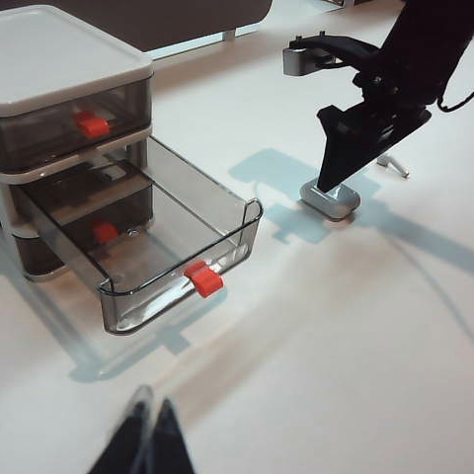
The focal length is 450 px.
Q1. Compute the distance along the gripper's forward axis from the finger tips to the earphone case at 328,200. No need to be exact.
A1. 35 cm.

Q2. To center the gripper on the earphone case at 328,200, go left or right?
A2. Right.

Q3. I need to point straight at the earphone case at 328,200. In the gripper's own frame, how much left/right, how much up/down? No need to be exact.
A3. 14 cm right and 11 cm down.

